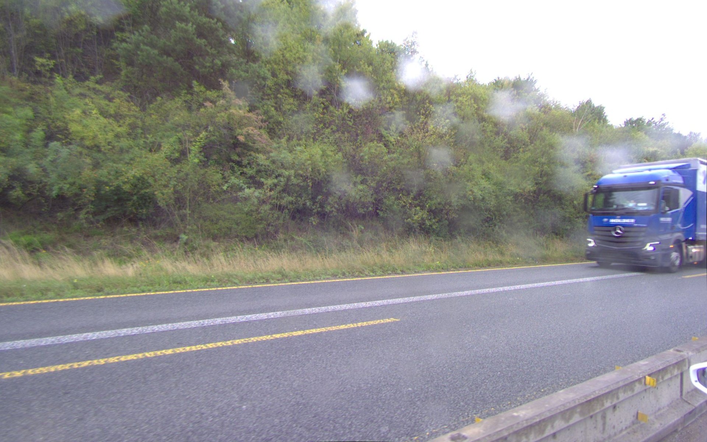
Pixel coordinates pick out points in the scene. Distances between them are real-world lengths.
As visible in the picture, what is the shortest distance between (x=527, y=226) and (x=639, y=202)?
639cm

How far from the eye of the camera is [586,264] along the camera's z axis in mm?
13392

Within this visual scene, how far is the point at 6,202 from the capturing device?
32.3ft

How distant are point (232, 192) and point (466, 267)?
26.3 ft

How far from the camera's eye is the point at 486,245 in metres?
17.0

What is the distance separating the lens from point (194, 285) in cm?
800

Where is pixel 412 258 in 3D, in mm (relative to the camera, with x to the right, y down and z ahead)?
(1951, 1133, 12498)

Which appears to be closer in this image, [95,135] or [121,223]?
[95,135]

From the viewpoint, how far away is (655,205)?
13056mm

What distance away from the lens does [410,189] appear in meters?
16.3

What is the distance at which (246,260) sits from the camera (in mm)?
10356

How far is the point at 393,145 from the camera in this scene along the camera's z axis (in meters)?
16.3

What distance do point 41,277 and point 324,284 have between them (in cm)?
569

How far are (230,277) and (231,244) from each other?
3.34 meters

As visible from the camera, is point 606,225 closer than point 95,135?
No

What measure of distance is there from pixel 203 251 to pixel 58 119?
5929 mm

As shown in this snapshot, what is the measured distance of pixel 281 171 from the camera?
41.2 feet

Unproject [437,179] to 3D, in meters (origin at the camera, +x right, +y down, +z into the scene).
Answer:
(3.94, -2.07, 17.54)

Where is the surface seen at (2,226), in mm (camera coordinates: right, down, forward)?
(-9034, 67, 9265)

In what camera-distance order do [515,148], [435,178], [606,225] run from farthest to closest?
1. [515,148]
2. [435,178]
3. [606,225]

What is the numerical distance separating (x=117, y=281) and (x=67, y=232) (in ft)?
12.8

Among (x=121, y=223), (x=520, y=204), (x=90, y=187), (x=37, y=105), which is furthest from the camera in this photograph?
(x=520, y=204)
